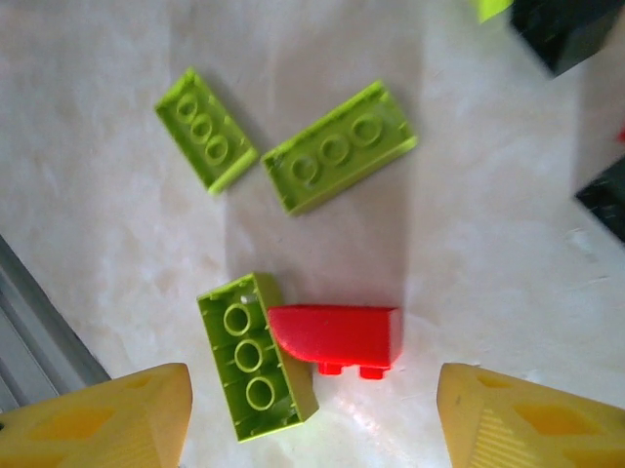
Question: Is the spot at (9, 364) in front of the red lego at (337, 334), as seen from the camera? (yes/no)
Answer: no

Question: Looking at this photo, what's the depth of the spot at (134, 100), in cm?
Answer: 23 centimeters

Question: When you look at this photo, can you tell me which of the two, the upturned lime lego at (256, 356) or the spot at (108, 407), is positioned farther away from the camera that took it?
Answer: the upturned lime lego at (256, 356)

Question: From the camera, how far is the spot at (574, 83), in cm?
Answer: 15 centimeters

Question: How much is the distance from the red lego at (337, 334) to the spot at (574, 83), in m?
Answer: 0.13 meters

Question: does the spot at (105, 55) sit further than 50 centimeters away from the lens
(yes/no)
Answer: no

